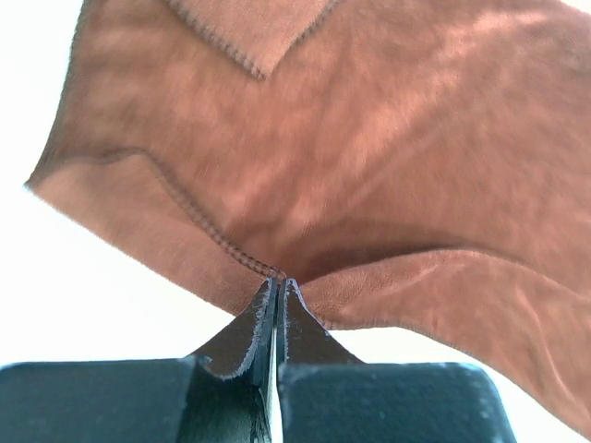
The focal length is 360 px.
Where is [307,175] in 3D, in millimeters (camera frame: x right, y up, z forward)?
(4, 28, 208)

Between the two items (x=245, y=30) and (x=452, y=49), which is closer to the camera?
(x=245, y=30)

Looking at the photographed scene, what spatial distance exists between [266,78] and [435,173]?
0.387 feet

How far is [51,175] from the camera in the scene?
16.9 cm

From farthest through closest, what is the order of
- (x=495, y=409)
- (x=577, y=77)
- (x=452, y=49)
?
(x=577, y=77) → (x=452, y=49) → (x=495, y=409)

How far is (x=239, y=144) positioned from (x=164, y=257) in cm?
7.2

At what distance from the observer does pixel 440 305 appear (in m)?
0.228

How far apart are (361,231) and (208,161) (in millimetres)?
99

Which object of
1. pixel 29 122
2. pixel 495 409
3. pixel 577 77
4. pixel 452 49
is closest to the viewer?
pixel 495 409

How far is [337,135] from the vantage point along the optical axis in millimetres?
207

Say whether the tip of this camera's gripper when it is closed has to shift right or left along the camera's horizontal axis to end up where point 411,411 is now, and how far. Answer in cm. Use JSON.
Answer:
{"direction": "right", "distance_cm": 1.8}

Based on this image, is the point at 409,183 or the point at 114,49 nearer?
the point at 114,49

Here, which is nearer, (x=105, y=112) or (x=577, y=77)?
(x=105, y=112)

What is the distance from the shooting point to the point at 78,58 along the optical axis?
0.171 m

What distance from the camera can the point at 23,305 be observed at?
0.187 metres

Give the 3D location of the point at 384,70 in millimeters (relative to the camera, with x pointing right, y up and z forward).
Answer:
(48, 88, 205)

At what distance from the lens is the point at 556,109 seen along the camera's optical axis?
0.235m

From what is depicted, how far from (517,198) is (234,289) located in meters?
0.197

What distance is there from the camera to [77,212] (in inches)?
6.82

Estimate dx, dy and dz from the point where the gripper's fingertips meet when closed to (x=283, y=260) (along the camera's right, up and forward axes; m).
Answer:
(-0.003, 0.003, 0.061)

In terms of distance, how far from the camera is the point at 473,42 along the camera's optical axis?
213 millimetres

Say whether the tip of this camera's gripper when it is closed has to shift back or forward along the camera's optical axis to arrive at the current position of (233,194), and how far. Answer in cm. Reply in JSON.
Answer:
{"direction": "forward", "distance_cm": 5.1}

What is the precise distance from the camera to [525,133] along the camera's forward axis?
0.767ft

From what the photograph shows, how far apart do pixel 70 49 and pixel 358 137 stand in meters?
0.153

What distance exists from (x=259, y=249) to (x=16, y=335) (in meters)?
0.139

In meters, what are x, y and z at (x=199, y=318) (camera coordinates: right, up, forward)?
(-0.055, -0.051, 0.194)

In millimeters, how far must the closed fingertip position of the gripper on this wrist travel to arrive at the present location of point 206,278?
59
